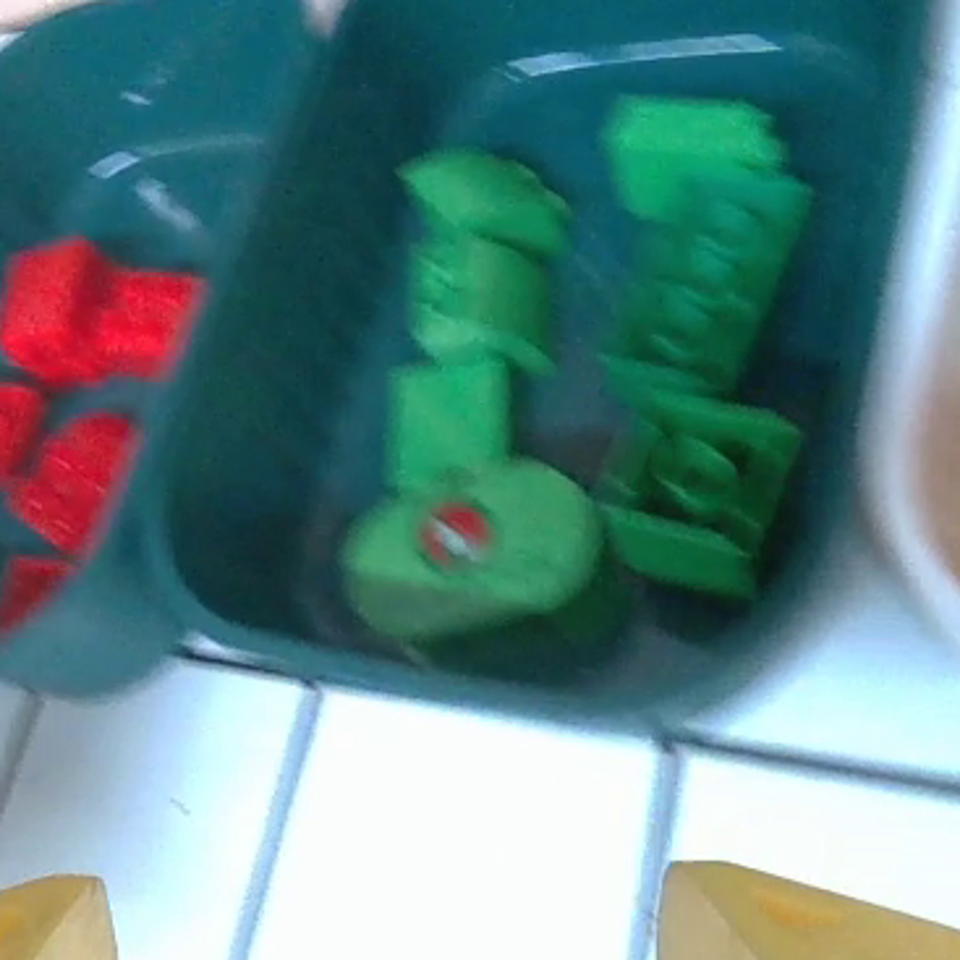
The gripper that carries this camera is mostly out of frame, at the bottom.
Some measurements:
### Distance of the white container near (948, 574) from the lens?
17.7 cm or so.

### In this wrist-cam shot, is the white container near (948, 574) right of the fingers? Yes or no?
Yes

